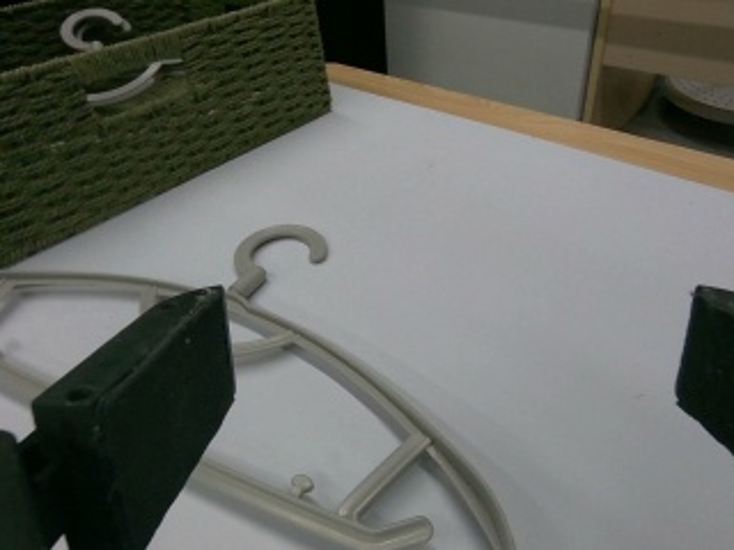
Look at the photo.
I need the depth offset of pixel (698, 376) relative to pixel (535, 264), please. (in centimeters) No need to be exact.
Approximately -24 centimeters.
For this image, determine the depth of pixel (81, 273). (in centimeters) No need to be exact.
Depth: 36 centimeters.
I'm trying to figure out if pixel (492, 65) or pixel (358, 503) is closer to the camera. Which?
Pixel (358, 503) is closer to the camera.
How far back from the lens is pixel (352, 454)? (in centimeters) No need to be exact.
24 centimeters from the camera.
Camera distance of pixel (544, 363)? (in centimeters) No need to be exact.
It's about 26 centimeters away.
